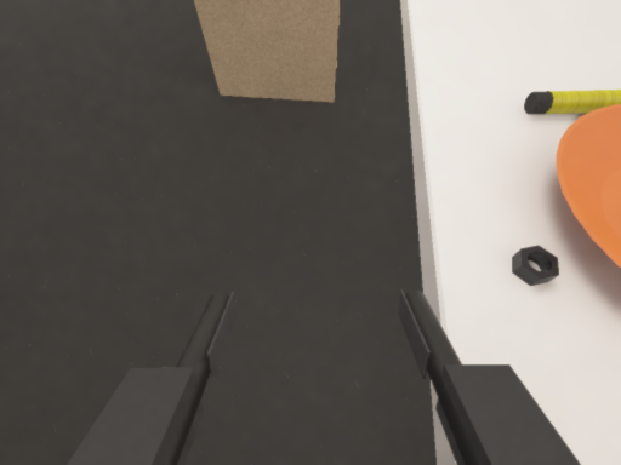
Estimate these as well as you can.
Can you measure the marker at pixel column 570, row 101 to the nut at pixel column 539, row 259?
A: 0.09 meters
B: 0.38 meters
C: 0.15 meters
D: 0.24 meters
C

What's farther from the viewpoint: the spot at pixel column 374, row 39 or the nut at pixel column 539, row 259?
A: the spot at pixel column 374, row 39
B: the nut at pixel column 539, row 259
A

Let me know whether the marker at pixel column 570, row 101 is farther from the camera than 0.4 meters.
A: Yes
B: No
B

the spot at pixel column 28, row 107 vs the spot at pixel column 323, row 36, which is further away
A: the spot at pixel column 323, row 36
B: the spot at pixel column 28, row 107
B

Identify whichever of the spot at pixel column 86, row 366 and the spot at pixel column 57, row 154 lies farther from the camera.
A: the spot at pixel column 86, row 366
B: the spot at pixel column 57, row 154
B

